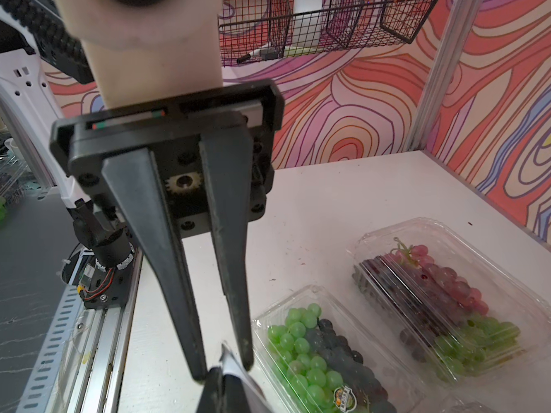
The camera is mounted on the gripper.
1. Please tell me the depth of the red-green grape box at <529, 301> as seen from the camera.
48.4 cm
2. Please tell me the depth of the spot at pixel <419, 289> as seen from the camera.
41.6 cm
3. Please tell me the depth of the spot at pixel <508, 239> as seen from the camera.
58.6 cm
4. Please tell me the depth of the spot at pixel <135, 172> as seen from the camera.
10.4 cm
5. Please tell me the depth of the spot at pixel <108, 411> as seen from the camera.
30.6 cm
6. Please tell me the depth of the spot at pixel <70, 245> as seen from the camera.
50.4 cm
